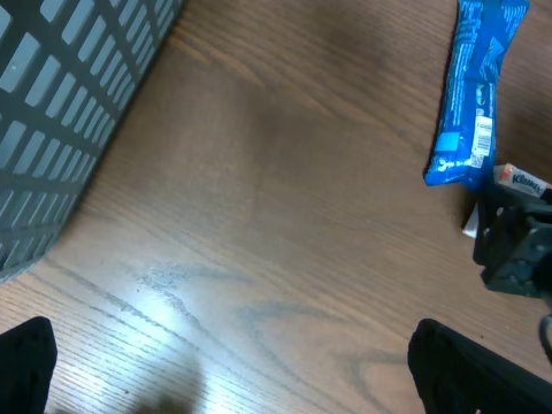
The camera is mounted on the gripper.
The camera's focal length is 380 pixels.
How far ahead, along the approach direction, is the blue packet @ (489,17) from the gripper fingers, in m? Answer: 0.330 m
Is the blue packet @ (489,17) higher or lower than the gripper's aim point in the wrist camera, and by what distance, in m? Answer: up: 0.080 m
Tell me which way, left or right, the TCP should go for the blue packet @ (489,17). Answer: right
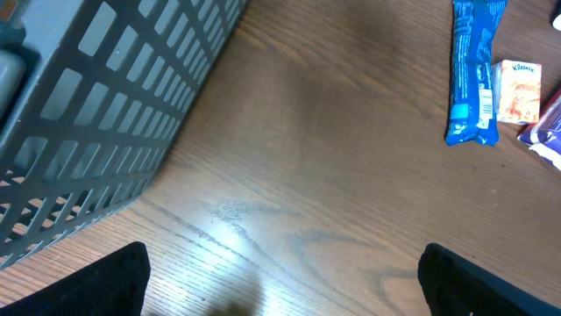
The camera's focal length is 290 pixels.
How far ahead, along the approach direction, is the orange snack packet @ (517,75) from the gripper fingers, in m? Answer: 0.291 m
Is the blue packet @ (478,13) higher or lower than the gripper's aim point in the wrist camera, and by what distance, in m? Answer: up: 0.080 m
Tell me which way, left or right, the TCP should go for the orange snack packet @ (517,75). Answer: right
